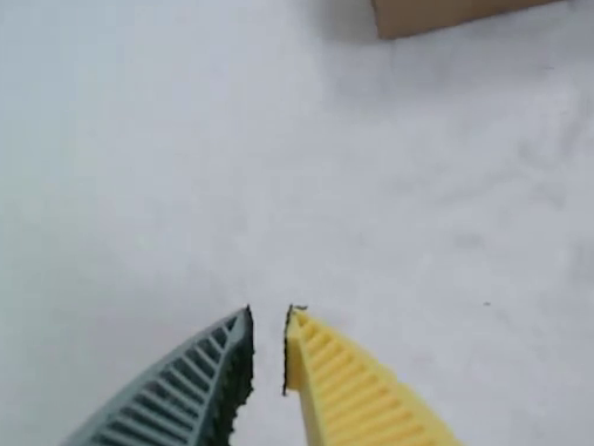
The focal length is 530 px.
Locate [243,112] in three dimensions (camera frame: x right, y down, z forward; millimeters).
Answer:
(-24, -49, 236)

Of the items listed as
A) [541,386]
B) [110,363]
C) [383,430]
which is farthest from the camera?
[110,363]

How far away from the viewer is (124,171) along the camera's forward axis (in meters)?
0.247

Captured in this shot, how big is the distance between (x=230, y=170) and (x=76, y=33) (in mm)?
117

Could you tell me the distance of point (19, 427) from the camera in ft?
0.769

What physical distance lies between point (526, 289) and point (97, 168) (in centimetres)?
19.3

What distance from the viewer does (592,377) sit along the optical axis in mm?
179

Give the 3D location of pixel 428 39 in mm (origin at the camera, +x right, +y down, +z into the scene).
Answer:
(53, -75, 219)

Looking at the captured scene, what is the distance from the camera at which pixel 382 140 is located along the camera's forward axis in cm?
21.6

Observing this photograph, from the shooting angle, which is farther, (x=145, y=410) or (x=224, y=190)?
(x=224, y=190)

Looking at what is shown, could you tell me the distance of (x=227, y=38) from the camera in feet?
0.803

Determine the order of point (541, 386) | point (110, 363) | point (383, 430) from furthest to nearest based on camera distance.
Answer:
point (110, 363), point (541, 386), point (383, 430)

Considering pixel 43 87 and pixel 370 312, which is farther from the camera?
pixel 43 87

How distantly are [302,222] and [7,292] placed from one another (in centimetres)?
14.9

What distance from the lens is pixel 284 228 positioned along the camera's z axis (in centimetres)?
22.0

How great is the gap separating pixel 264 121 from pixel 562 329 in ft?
0.465

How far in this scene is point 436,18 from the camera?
20.5cm

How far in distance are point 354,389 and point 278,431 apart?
11.3cm

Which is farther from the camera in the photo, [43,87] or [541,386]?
[43,87]

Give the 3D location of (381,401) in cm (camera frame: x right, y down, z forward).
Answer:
(1.6, 3.4, 9.9)

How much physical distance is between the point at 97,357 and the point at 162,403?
6.01 inches

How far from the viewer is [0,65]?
28.1 cm

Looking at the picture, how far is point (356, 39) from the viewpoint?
22.8cm
